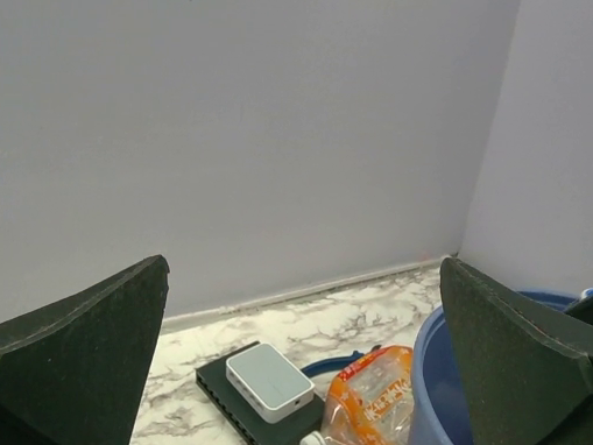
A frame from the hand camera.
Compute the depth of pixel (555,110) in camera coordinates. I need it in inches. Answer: 31 in
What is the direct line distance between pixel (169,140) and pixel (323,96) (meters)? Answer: 0.25 m
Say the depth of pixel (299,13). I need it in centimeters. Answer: 64 cm
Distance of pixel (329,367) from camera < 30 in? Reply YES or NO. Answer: YES
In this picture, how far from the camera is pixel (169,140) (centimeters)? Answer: 63 cm
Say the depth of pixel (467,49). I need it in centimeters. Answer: 80 cm
